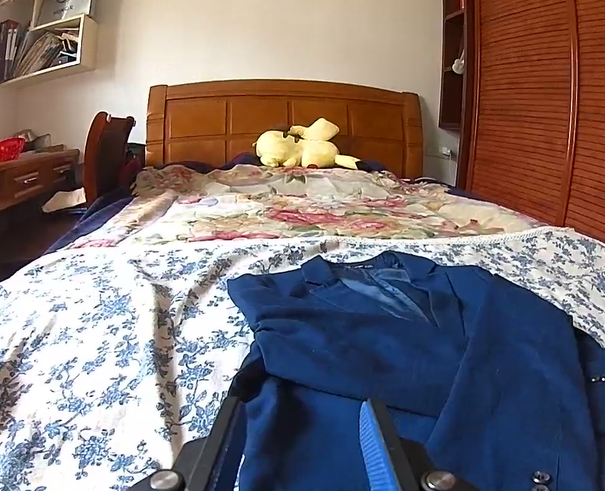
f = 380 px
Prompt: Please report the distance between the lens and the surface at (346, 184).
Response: approx. 5.2 ft

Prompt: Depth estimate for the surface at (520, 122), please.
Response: approx. 4.3 ft

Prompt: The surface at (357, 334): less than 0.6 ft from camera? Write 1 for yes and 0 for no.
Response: 0

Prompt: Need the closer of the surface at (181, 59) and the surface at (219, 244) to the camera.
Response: the surface at (219, 244)

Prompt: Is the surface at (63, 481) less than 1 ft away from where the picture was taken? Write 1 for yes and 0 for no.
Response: 1

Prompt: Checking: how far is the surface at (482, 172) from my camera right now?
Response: approx. 5.3 ft

